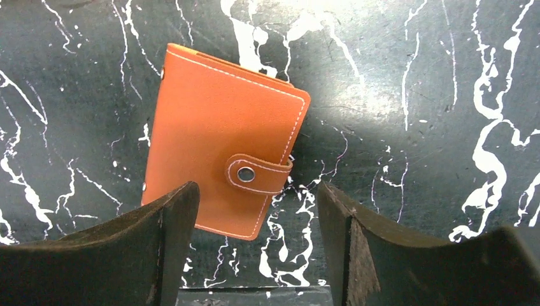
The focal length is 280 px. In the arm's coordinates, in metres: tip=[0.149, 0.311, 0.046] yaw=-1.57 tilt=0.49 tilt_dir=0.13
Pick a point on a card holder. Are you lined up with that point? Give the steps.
Card holder: at (231, 111)
Spot straight below the gripper: (257, 181)
Error right in the picture ~ -0.014 m
Error up in the picture ~ 0.039 m
Picture right, in the arm's axes = (cos(yaw), sin(yaw)) = (cos(-1.57), sin(-1.57)) = (0.001, -1.000)
Picture up, in the arm's axes = (-sin(yaw), cos(yaw)) = (1.000, 0.001)
Move = error right * picture right + error up * picture up = -0.014 * (0.001, -1.000) + 0.039 * (1.000, 0.001) = (0.039, 0.014) m
New position = tip + move = (0.149, 0.311) + (0.039, 0.014) = (0.188, 0.325) m
Distance to move = sqrt(0.039**2 + 0.014**2) = 0.041 m
Lined up (within 0.02 m)? 0.041 >= 0.02, so no
